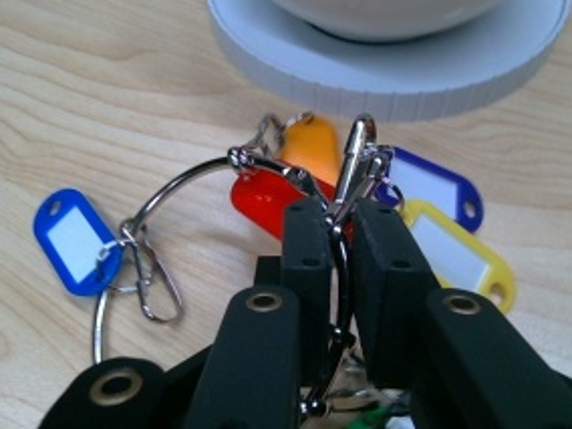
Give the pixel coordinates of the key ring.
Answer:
(208, 194)

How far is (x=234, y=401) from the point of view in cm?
5.3

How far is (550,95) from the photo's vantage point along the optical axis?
0.583 ft

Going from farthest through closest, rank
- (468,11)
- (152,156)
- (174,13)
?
(174,13) → (152,156) → (468,11)

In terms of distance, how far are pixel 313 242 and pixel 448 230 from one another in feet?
0.14

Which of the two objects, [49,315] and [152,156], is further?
[152,156]

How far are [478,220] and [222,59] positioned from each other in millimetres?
132

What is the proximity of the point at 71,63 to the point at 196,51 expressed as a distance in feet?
0.19

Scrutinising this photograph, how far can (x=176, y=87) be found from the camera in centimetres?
19.3

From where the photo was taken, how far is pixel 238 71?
0.20m

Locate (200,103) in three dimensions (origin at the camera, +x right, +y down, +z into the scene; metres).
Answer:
(-0.036, -0.047, 0.187)

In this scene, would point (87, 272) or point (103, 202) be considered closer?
point (87, 272)

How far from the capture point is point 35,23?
0.733 ft

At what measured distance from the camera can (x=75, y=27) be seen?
0.720 ft

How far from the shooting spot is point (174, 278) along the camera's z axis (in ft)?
0.48

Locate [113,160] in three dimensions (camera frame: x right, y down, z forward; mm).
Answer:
(-67, -21, 174)

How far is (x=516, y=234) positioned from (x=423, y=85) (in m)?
0.07

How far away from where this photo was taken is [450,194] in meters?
0.13
